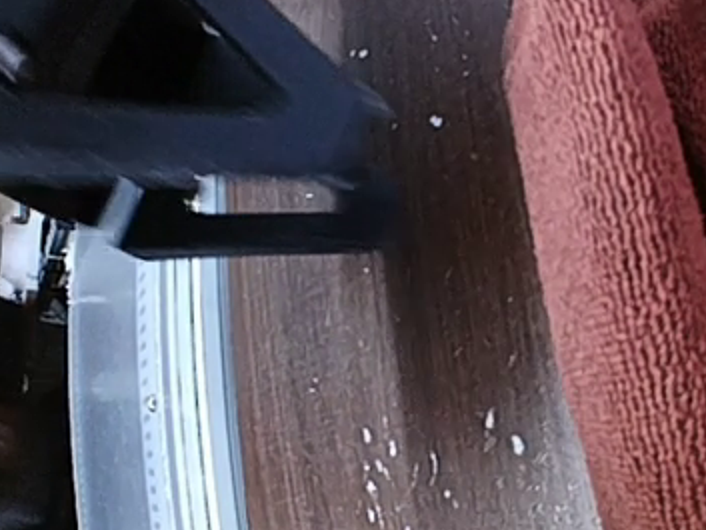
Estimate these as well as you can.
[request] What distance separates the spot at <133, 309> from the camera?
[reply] about 0.467 metres
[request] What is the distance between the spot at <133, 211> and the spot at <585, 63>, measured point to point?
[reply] about 0.122 metres
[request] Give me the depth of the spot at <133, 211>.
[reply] about 0.168 metres
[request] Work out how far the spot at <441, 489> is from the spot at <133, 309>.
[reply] about 0.357 metres
